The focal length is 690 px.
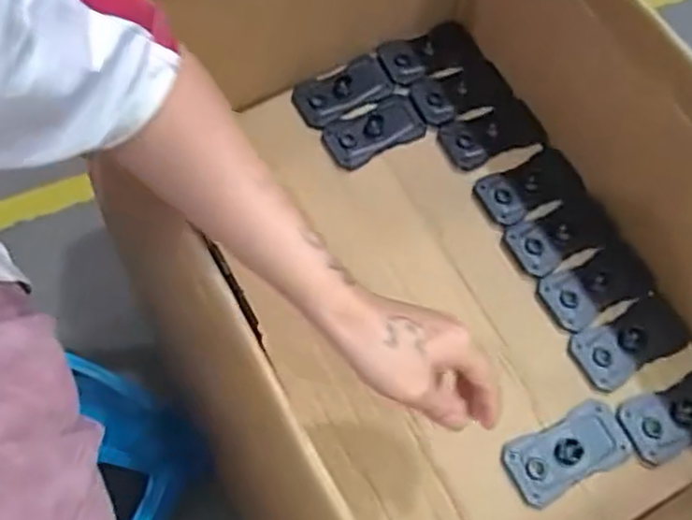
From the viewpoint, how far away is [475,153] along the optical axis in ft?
2.456

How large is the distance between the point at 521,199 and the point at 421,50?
0.218m

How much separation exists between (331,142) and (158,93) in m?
0.387

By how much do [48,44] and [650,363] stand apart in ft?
1.905

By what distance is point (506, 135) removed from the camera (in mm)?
753

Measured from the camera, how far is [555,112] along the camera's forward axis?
0.739 m

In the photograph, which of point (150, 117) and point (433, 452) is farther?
point (433, 452)

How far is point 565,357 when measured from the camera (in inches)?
26.07

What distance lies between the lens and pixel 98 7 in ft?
1.105

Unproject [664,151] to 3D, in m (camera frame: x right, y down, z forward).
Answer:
(0.290, -0.098, 0.629)

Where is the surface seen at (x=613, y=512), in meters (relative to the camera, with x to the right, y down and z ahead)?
(0.238, 0.223, 0.613)

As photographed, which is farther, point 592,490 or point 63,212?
point 63,212

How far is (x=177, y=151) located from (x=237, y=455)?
23.3cm

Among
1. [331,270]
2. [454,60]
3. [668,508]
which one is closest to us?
[331,270]

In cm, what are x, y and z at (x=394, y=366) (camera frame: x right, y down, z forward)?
(3.0, 6.7, 43.4)

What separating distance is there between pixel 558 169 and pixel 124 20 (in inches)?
20.49

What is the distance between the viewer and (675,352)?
666mm

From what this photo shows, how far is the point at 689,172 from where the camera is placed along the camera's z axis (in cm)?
61.3

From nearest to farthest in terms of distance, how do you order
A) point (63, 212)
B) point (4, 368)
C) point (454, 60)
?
point (4, 368)
point (454, 60)
point (63, 212)

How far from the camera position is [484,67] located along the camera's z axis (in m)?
0.789

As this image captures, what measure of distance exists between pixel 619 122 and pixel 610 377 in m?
0.244

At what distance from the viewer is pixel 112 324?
116.8 centimetres

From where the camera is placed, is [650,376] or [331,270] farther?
[650,376]
